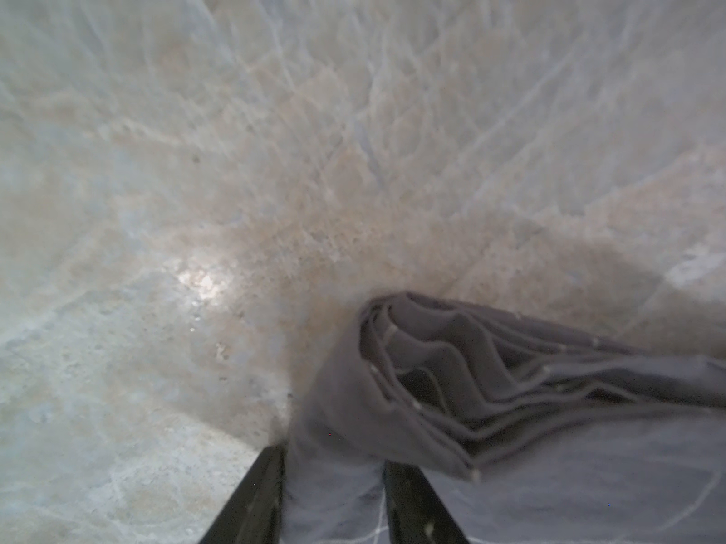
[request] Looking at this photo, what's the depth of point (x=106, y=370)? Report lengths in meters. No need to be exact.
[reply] Estimated at 0.07 meters.
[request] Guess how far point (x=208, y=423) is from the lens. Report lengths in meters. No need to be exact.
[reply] 0.08 meters, roughly.
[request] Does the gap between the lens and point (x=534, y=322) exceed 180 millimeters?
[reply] no
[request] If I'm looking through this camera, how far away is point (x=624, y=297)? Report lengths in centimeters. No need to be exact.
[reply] Close to 8 centimeters.
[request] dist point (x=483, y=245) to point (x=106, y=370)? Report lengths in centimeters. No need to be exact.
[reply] It comes to 10 centimeters.
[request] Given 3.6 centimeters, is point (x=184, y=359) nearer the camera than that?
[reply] no
